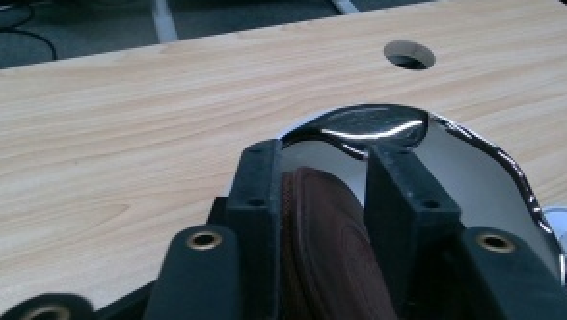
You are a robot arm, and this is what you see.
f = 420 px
Operator: Looking at this photo, what's the depth of point x=128, y=249?
Robot: About 24.4 cm
Operator: How far is point x=515, y=22 from me, looking through this camera?
Robot: About 46.1 cm
Operator: Determine the additional camera distance of point x=533, y=2 over point x=556, y=72.
Robot: About 9.9 cm
Operator: Is point x=282, y=35 in excess of 100 cm from the lens?
Robot: No
Operator: Tell me how far it is between point x=515, y=22 and point x=128, y=249.
Robot: About 46.0 cm
Operator: What is the true 3D distance from point x=556, y=72 to point x=471, y=35?
Robot: About 8.8 cm
Operator: Quick one: depth of point x=417, y=37?
Robot: About 42.5 cm
Operator: What's the depth of point x=471, y=35 in this frame?
Robot: About 43.6 cm
